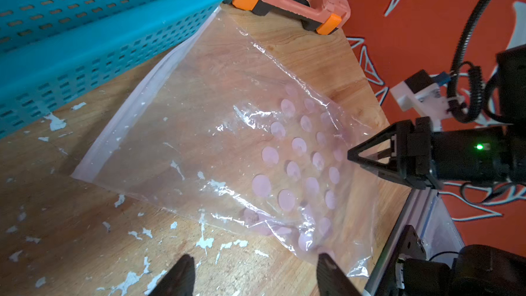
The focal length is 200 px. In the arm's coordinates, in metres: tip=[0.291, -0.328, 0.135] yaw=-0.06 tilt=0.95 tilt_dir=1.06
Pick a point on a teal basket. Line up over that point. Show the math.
Teal basket: pixel (40, 60)
Going straight down, the gripper lands at: (191, 246)
Offset right in the picture ≈ -0.098 m
Offset up in the picture ≈ 0.075 m
Picture right, in the arm's axes = (cos(yaw), sin(yaw)) = (cos(-0.06), sin(-0.06)) = (0.998, -0.060)
Picture up, in the arm's axes = (-sin(yaw), cos(yaw)) = (0.060, 0.998)
Move = offset right × picture right + offset up × picture up = -0.098 × (0.998, -0.060) + 0.075 × (0.060, 0.998) = (-0.093, 0.081) m
Target = tip + move = (0.291, -0.328) + (-0.093, 0.081) = (0.198, -0.247) m
Distance to move = √((-0.093)² + 0.081²) = 0.123 m
Lined up before the move (within 0.02 m)? 0.123 ≥ 0.02, so no
